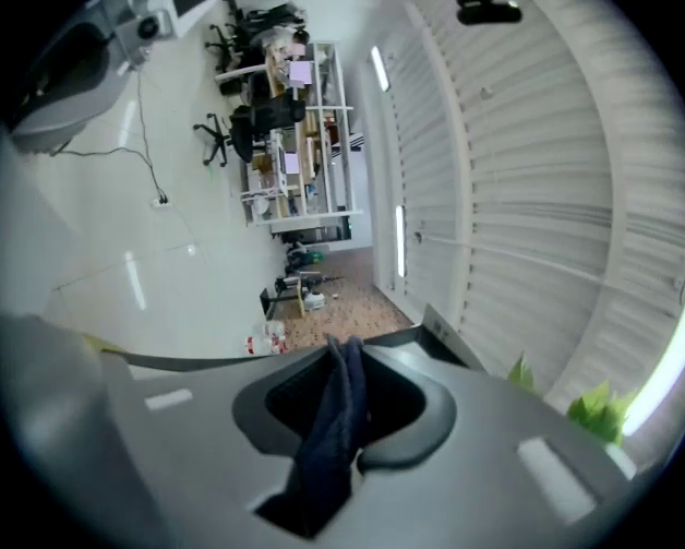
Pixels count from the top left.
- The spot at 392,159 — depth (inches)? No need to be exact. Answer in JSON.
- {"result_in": 105}
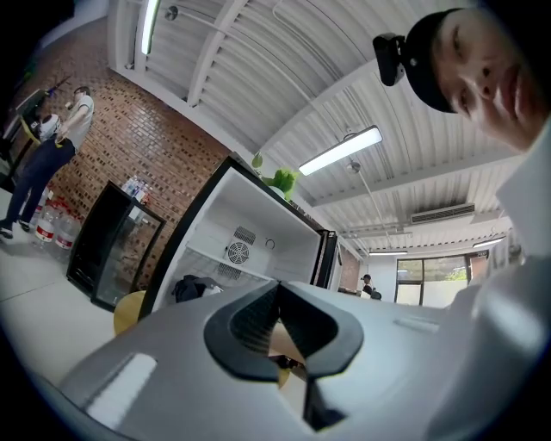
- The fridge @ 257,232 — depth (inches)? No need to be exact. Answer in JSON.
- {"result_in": 21}
